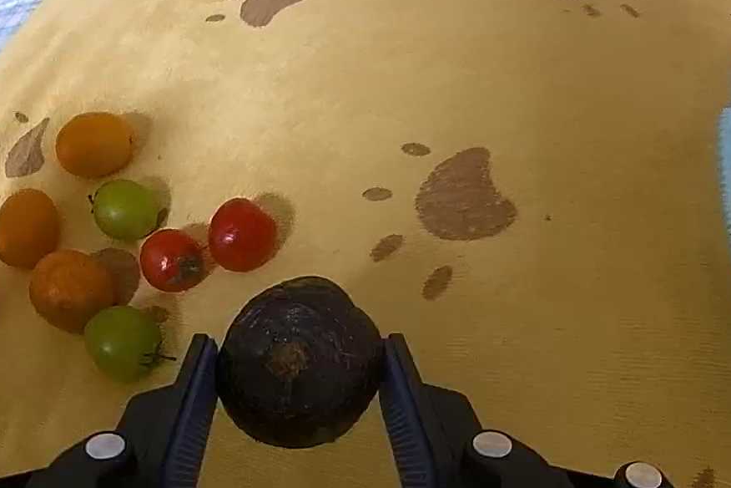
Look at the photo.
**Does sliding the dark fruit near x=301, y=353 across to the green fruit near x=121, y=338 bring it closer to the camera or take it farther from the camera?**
farther

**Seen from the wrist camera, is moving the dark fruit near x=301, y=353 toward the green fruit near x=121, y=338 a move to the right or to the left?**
left

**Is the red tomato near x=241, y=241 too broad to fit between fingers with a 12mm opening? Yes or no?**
yes

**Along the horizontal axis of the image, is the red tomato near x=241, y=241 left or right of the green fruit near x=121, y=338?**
right

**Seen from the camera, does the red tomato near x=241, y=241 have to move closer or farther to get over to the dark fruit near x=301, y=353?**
closer

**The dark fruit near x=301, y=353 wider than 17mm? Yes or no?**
yes

